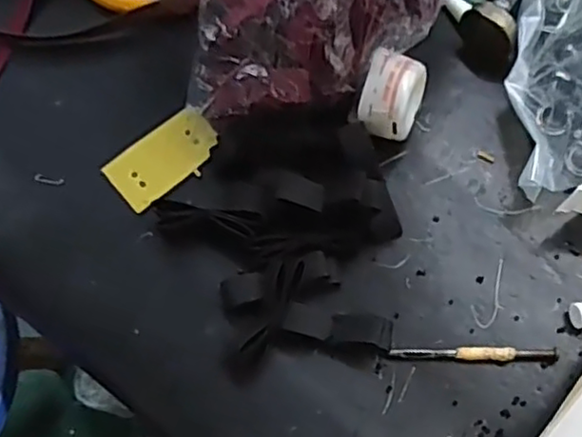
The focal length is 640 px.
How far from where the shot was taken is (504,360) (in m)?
0.34

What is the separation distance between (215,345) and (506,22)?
25.4 cm

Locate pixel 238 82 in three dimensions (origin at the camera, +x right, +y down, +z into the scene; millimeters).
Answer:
(-25, -72, 385)

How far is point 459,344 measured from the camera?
347mm

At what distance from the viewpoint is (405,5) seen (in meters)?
0.36

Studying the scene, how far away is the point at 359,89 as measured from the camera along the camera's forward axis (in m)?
0.38

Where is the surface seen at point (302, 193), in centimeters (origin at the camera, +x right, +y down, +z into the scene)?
(0.9, -1.2, 36.8)

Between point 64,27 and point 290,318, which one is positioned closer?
point 290,318

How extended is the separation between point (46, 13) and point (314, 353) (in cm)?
28.2

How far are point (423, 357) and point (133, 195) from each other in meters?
0.20

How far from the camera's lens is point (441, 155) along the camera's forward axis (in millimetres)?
398

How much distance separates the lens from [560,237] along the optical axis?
364mm

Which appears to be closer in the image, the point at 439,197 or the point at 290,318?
the point at 290,318

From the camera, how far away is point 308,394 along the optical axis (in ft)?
1.14

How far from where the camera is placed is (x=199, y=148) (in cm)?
41.9

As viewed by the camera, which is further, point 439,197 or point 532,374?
point 439,197

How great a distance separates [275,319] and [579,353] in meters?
0.17

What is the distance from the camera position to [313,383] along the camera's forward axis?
350 mm

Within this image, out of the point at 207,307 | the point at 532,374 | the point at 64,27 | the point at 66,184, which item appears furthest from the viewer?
the point at 64,27

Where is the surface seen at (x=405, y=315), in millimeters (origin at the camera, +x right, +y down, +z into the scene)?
(66, 56, 359)

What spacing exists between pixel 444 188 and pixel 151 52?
8.18 inches

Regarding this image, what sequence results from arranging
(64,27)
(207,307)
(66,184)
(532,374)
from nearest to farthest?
(532,374)
(207,307)
(66,184)
(64,27)

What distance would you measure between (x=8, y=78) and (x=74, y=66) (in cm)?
4.0
